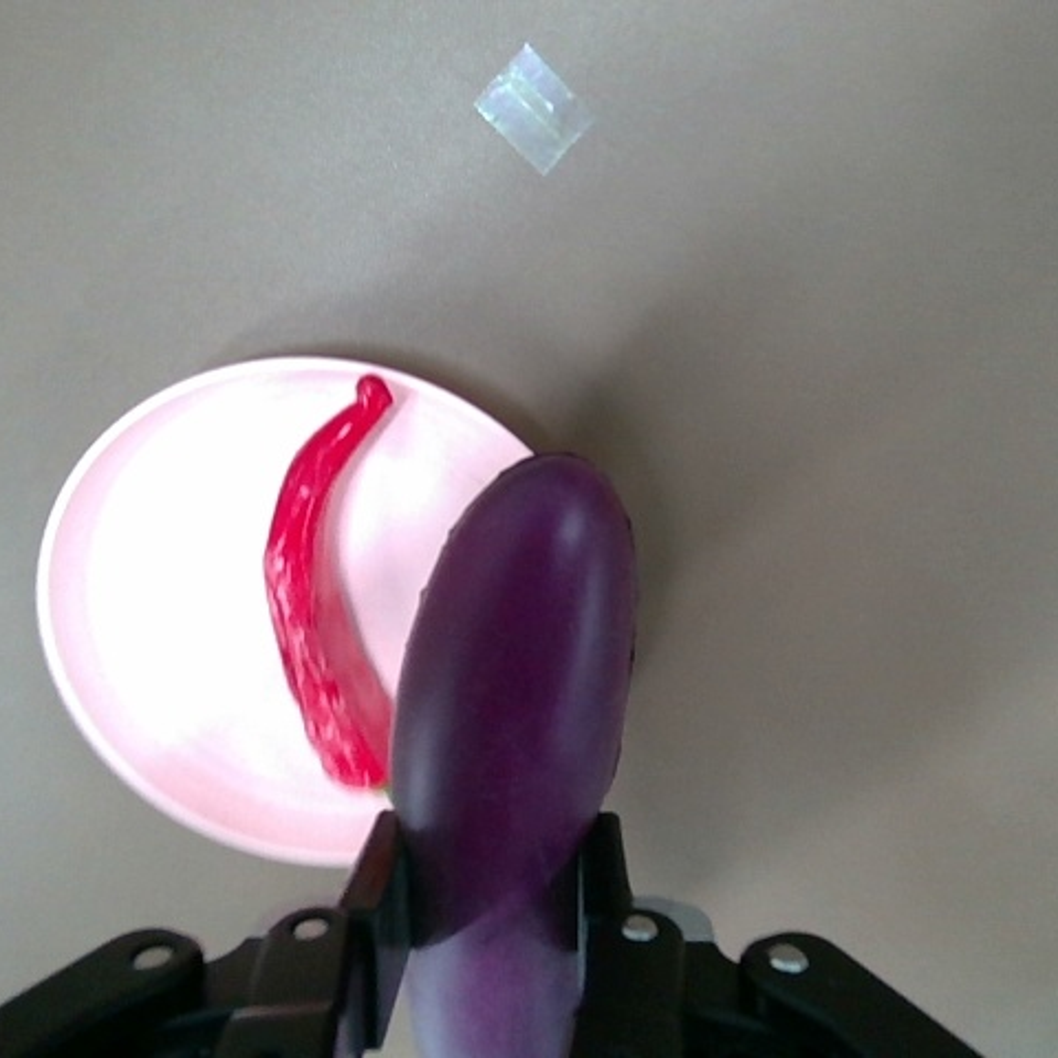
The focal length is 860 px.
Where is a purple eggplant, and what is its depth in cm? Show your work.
Position in the image: (514, 673)
Edge pixels: (393, 741), (614, 772)
Apparent size = √((614 − 393)² + (772 − 741)²) = 223 px
True size ≈ 4.1 cm
Depth = focal length × true size / apparent size = 860 × 4.1 / 223 = 15.8 cm
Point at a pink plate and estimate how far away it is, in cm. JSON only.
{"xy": [153, 607], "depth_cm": 30.9}
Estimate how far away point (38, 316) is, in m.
0.278
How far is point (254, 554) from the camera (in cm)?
30.6
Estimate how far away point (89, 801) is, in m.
0.356
